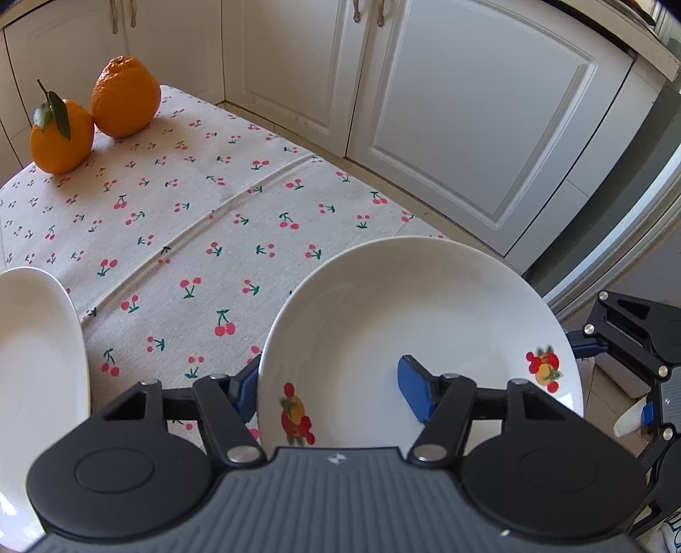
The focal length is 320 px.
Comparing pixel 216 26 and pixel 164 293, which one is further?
pixel 216 26

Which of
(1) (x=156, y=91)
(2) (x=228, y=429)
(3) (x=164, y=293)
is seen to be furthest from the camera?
(1) (x=156, y=91)

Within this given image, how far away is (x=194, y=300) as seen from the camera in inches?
7.00

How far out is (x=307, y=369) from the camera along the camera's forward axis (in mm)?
146

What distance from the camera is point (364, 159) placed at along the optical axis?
92.4cm

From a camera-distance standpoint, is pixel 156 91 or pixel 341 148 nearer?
pixel 156 91

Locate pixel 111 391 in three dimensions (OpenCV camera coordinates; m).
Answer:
(-0.127, 0.060, 0.138)

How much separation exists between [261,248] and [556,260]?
32.75 inches

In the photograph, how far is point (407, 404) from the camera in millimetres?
151

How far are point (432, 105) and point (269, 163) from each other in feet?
1.975

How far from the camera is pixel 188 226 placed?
0.207m

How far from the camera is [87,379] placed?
0.114 m

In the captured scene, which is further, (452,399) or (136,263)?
(136,263)

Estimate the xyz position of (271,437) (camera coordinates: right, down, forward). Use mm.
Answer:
(-26, 60, 115)

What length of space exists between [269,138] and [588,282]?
0.561 metres

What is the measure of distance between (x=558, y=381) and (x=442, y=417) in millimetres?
123

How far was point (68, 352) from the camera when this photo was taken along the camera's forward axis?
0.426 ft

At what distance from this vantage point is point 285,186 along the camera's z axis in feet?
0.783

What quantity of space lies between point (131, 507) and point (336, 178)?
25.3 cm

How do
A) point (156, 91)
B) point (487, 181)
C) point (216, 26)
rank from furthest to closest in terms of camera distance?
point (216, 26) → point (487, 181) → point (156, 91)

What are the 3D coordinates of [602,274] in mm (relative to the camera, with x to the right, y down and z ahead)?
(463, -21, 412)

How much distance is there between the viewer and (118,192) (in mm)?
218

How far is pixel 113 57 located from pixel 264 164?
95.0 cm
